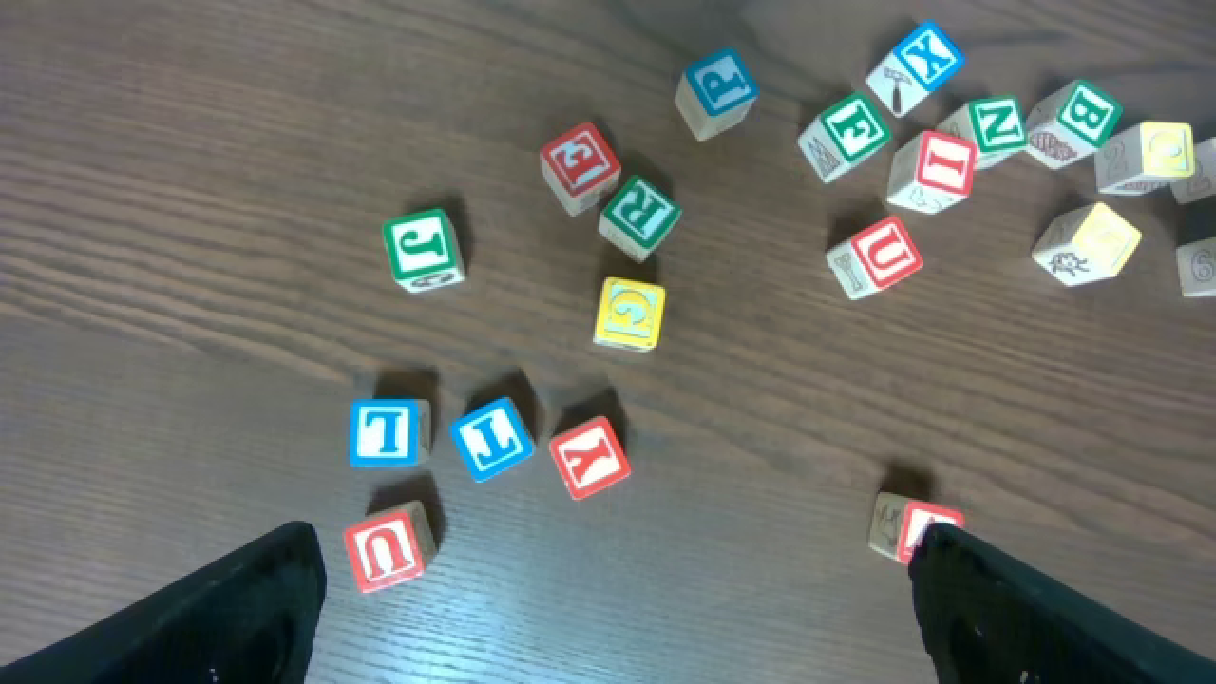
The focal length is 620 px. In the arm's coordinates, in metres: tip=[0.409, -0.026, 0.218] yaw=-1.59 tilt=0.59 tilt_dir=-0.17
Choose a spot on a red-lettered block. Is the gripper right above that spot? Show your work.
Red-lettered block: at (589, 455)
Going straight down, the gripper lands at: (567, 466)
Gap right in the picture: about 0.011 m
Gap up in the picture: about 0.005 m
Picture right, in the arm's axes = (cos(yaw), sin(yaw)) = (cos(-1.59), sin(-1.59)) = (-0.019, -1.000)
Picture up, in the arm's axes = (-sin(yaw), cos(yaw)) = (1.000, -0.019)
Move = gap right * picture right + gap up * picture up = 0.011 * (-0.019, -1.000) + 0.005 * (1.000, -0.019) = (0.005, -0.011) m
Goal = tip + move = (0.409, -0.026) + (0.005, -0.011) = (0.414, -0.037) m
Length of the move = sqrt(0.005^2 + (-0.011)^2) = 0.012 m
Lined up (within 0.02 m)? 0.012 < 0.02, so yes
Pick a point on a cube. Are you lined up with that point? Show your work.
Cube: at (922, 63)
Going straight down, the gripper lands at: (567, 466)
Gap right in the picture: about 0.179 m
Gap up in the picture: about 0.208 m
Picture right, in the arm's axes = (cos(yaw), sin(yaw)) = (cos(-1.59), sin(-1.59)) = (-0.019, -1.000)
Picture up, in the arm's axes = (-sin(yaw), cos(yaw)) = (1.000, -0.019)
Move = gap right * picture right + gap up * picture up = 0.179 * (-0.019, -1.000) + 0.208 * (1.000, -0.019) = (0.205, -0.183) m
Goal = tip + move = (0.409, -0.026) + (0.205, -0.183) = (0.614, -0.209) m
Length of the move = sqrt(0.205^2 + (-0.183)^2) = 0.275 m
Lined up (within 0.02 m)? 0.275 >= 0.02, so no
